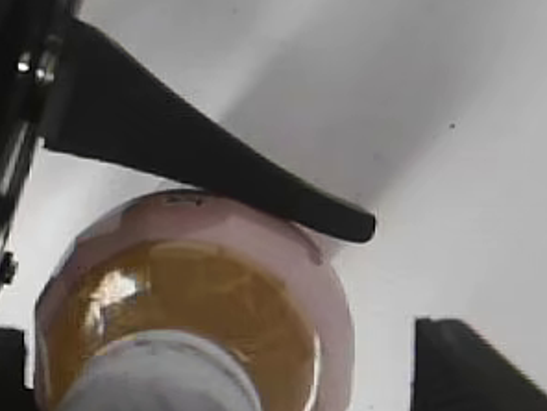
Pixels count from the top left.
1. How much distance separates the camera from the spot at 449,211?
Approx. 329mm.
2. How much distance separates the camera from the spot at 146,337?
Approx. 136mm.
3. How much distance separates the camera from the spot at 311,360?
Approx. 169mm.
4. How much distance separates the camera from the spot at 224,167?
Approx. 181mm.
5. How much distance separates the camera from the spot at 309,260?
Approx. 184mm.
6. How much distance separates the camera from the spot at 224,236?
Approx. 171mm.
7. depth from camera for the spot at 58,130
Approx. 171mm.
